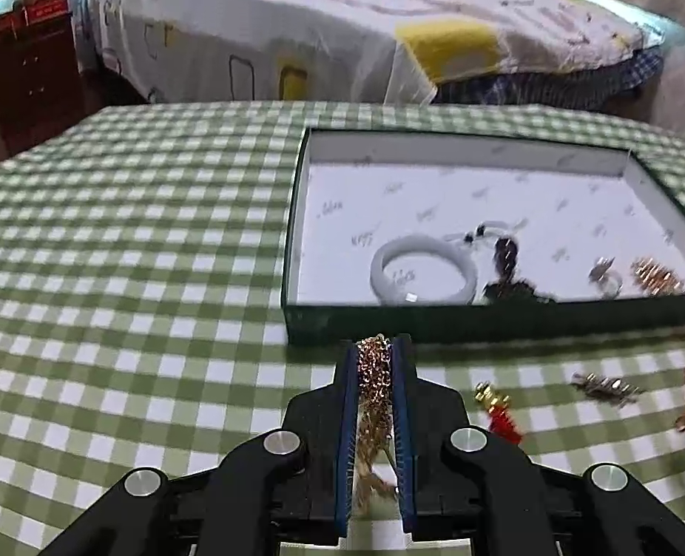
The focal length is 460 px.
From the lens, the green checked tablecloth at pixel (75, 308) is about 0.266 meters away.
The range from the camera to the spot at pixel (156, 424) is 0.213 meters.
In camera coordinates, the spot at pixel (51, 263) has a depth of 0.297 meters.
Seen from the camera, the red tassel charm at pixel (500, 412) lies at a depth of 0.216 meters.
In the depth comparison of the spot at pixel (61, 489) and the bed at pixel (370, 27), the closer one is the spot at pixel (61, 489).
